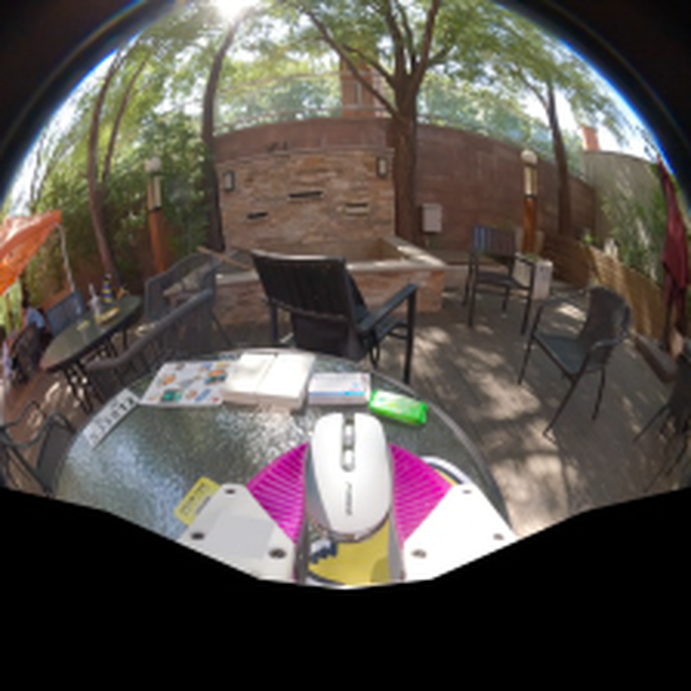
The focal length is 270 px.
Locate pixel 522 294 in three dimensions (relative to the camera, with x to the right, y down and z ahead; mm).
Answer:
(2303, -651, 2920)

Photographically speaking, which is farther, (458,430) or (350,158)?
(350,158)

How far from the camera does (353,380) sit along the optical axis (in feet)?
1.552

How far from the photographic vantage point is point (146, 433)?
1.197 feet

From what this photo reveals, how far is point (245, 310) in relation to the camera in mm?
2327

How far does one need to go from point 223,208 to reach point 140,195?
4.793 feet

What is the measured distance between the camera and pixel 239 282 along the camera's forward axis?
218.6cm

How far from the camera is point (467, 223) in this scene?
4.050 metres

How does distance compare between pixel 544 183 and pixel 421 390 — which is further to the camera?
pixel 544 183

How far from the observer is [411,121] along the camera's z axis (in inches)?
108.71

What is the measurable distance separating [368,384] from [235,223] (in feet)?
13.081

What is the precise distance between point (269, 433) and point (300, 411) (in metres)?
0.065

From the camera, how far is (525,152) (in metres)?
2.326

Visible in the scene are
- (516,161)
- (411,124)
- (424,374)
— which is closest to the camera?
(424,374)

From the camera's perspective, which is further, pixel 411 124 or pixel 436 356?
pixel 411 124

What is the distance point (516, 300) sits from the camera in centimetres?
271.3

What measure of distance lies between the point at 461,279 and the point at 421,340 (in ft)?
4.849

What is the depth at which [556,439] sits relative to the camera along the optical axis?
3.454 ft

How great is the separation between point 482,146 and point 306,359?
16.797 ft

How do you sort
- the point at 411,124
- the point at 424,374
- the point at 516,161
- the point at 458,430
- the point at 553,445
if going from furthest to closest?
1. the point at 516,161
2. the point at 411,124
3. the point at 424,374
4. the point at 553,445
5. the point at 458,430

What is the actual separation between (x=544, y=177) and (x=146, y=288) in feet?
20.885

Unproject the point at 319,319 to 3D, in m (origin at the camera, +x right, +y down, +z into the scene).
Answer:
(-0.101, -0.096, 1.015)

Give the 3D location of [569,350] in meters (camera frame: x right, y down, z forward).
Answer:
(1.235, 0.031, 1.100)
